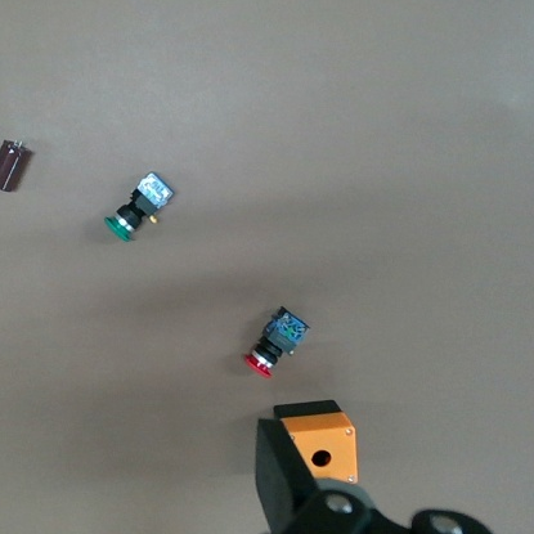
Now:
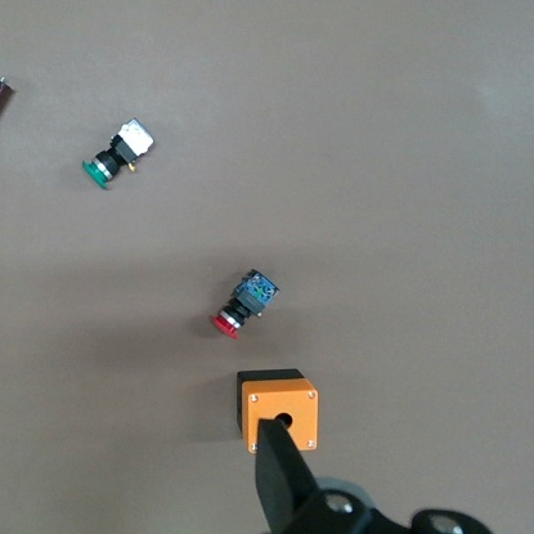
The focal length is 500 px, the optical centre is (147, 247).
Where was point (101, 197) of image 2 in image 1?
[125, 249]
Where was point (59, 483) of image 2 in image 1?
[108, 518]
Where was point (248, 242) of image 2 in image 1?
[276, 281]
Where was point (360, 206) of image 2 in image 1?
[389, 237]
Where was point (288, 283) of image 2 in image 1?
[319, 321]
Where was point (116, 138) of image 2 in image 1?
[135, 192]
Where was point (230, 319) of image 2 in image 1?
[262, 359]
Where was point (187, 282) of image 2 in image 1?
[216, 324]
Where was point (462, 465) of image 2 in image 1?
[513, 487]
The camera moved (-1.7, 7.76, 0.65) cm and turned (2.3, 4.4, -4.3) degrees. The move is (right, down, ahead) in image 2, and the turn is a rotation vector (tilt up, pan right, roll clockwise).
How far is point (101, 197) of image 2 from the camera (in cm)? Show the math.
Same point in image 1: (125, 249)
Lens distortion: small
With the camera's turn undone = (125, 249) rotated by (-2.3, -4.4, 4.3) degrees = (85, 266)
Shift in y = 266 - 197 = 69 px
Pixels from centre = 266 - 247 = 19 px
Depth = (focal length * move down - pixels from centre * move ahead) / shift = (500 * 7.76 - 19 * 0.65) / 69 = (3880 - 12.35) / 69 = 3867.65 / 69 = 56.1 cm
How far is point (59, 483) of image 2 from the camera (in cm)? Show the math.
Same point in image 1: (108, 518)
Lens distortion: small
With the camera's turn undone = (108, 518) rotated by (-2.3, -4.4, 4.3) degrees = (46, 542)
Shift in y = 542 - 483 = 59 px
Pixels from centre = 542 - 247 = 295 px
Depth = (focal length * move down - pixels from centre * move ahead) / shift = (500 * 7.76 - 295 * 0.65) / 59 = (3880 - 191.75) / 59 = 3688.25 / 59 = 62.5 cm
